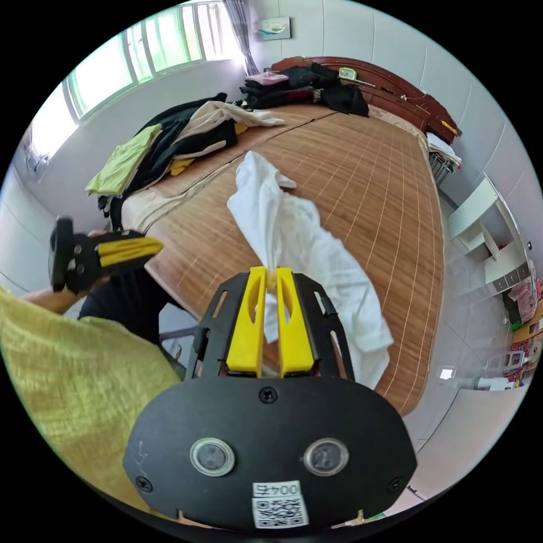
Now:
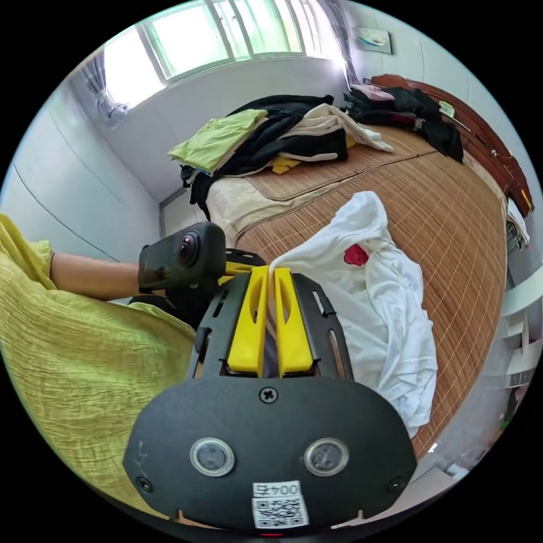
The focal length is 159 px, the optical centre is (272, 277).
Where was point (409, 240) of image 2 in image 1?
[300, 185]
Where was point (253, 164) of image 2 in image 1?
[153, 175]
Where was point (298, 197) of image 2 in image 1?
[191, 188]
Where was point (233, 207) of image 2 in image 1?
[138, 215]
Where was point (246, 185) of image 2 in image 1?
[149, 194]
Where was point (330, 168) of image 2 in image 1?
[222, 155]
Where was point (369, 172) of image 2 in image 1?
[257, 146]
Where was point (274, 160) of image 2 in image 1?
[171, 165]
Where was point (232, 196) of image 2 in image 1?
[137, 207]
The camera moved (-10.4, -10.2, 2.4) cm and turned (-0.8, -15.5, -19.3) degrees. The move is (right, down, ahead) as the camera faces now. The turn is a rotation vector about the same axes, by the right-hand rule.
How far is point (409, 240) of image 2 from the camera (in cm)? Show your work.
Same point in image 1: (300, 185)
Lens distortion: too large to triangulate
Depth by eye ≈ 32.1 cm
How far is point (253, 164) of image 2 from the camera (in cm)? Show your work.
Same point in image 1: (153, 175)
Lens distortion: too large to triangulate
Depth by eye ≈ 48.6 cm
